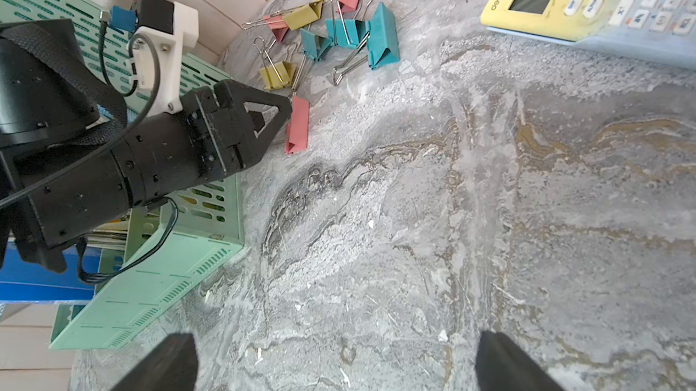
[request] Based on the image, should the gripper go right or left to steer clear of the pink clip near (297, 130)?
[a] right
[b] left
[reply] a
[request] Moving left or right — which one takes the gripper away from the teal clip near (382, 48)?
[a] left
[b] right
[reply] a
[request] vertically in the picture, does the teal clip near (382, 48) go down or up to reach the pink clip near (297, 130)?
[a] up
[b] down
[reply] b
